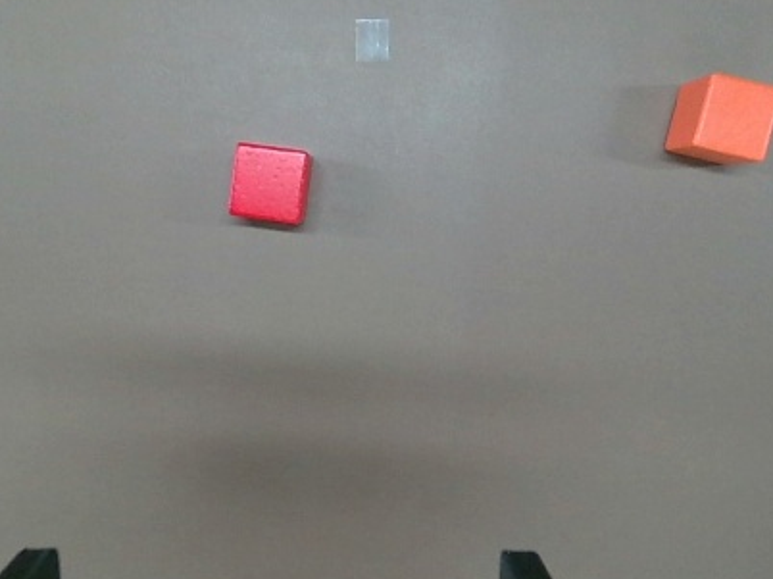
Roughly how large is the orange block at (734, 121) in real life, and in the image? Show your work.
True size ≈ 6.2 cm
Opposite edges: (676, 107), (771, 130)
Size in pixels = √((771 - 676)² + (130 - 107)²) = 98 px
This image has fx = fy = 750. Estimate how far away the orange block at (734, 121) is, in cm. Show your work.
Depth = focal length · true size / size in pixels = 750 · 6.2 / 98 = 47.4 cm
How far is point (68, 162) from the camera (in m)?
0.552
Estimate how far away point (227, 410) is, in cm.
57.2
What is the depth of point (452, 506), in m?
0.576
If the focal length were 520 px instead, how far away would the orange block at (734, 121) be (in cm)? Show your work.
Depth = focal length · true size / size in pixels = 520 · 6.2 / 98 = 32.9 cm
